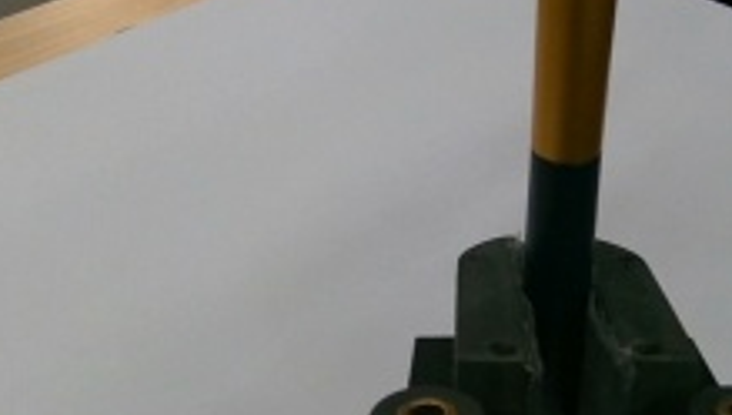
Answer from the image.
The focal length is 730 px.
How far into the scene is the spot at (426,21), counting from the camera?
A) 68.2 cm B) 186.1 cm C) 41.3 cm D) 112.6 cm
=> C) 41.3 cm
Which of the spot at (228,95) or the spot at (198,363) is the shorter distance from the camera?
A) the spot at (228,95) B) the spot at (198,363)
=> B) the spot at (198,363)
How do the spot at (710,132) and the spot at (516,399) compare, which is closer to the camera?
A) the spot at (710,132) B) the spot at (516,399)
=> B) the spot at (516,399)
Depth-wise, which is further back, the spot at (716,78) or the spot at (436,219)?
A) the spot at (716,78) B) the spot at (436,219)
=> A) the spot at (716,78)
